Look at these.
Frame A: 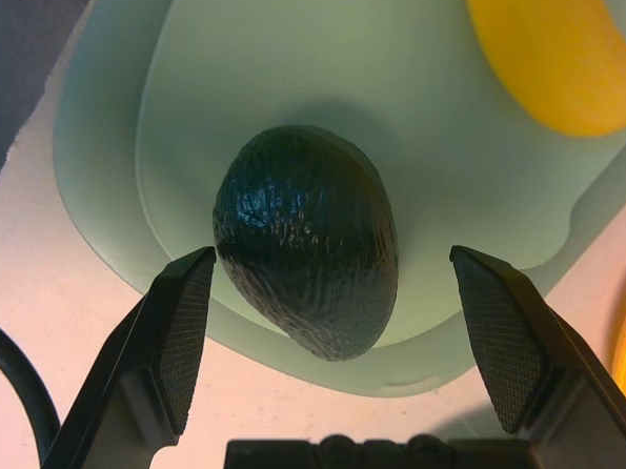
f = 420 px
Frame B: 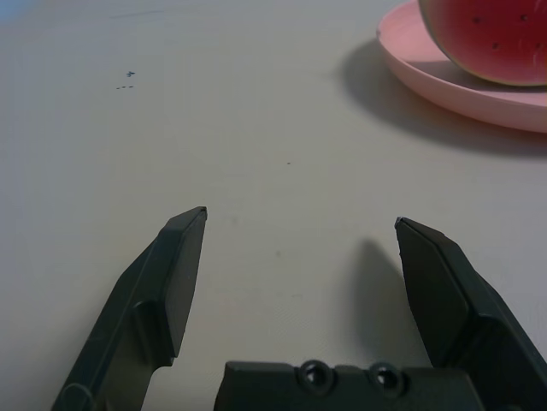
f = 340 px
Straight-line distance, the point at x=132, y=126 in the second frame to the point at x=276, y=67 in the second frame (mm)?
115

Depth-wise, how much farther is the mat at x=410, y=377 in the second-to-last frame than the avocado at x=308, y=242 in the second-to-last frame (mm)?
85

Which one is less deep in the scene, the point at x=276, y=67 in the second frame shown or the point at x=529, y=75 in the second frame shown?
point at x=529, y=75 in the second frame shown

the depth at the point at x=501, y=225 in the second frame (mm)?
132

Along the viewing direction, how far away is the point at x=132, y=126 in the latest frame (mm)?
227

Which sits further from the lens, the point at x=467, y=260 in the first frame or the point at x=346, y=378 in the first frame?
point at x=346, y=378 in the first frame

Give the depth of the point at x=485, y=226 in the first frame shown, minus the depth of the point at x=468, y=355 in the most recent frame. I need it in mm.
97

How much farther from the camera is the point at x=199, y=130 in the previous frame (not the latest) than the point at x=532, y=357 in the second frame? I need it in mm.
88

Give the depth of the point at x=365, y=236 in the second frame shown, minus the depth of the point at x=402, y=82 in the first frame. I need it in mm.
-22

